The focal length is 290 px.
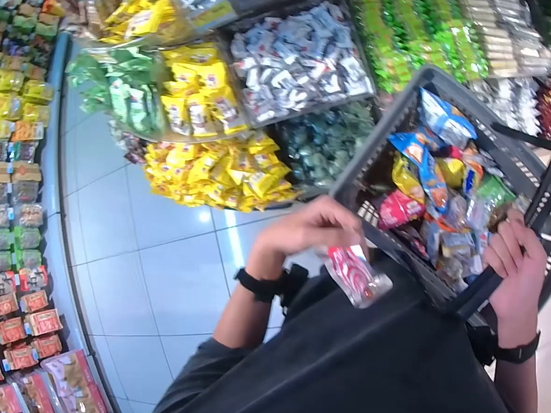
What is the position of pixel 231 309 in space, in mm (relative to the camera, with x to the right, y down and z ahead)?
(-65, 152, 406)

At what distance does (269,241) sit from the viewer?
37.7 cm

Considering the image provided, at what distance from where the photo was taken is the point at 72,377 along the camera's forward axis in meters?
1.41

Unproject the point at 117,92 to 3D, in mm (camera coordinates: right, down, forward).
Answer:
(-429, -324, 664)

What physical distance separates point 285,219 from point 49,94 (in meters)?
2.67

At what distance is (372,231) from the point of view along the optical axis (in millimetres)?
471

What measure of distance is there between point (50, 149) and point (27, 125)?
13.11 inches

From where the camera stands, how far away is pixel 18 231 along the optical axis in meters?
1.41

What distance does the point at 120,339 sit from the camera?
67.18 inches

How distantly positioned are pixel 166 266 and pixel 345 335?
1596 mm

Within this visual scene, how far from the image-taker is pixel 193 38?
22.44 inches

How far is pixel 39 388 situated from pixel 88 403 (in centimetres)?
45.8

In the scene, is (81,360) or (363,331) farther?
(81,360)

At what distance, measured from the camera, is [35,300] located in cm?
146.4

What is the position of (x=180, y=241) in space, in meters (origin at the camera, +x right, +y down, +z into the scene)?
(-0.565, 0.203, 1.643)

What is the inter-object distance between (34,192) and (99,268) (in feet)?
2.66

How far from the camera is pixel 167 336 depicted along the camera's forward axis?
163.6 centimetres

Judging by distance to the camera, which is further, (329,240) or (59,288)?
(59,288)

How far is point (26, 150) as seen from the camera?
62.93 inches

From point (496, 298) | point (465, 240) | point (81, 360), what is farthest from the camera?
point (81, 360)

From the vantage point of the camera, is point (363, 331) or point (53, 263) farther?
point (53, 263)

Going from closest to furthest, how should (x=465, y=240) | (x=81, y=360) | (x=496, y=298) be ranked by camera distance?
(x=496, y=298)
(x=465, y=240)
(x=81, y=360)

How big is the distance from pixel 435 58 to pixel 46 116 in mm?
2676
